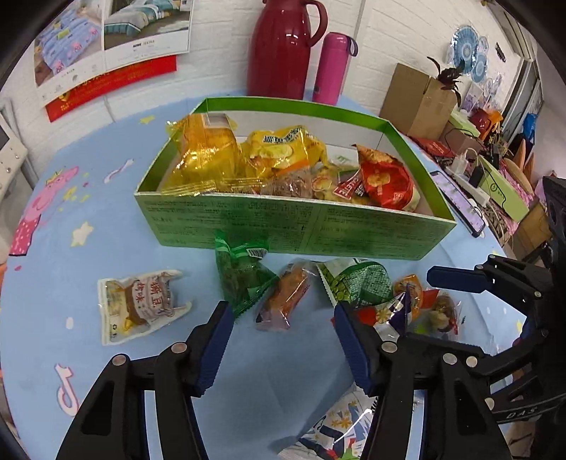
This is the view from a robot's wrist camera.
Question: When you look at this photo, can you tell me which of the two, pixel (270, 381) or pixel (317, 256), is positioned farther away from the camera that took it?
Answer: pixel (317, 256)

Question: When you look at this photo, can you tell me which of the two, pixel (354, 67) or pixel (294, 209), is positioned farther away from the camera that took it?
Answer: pixel (354, 67)

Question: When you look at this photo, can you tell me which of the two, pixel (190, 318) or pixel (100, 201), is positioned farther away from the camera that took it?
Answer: pixel (100, 201)

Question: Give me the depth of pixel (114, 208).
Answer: approximately 20.7 cm

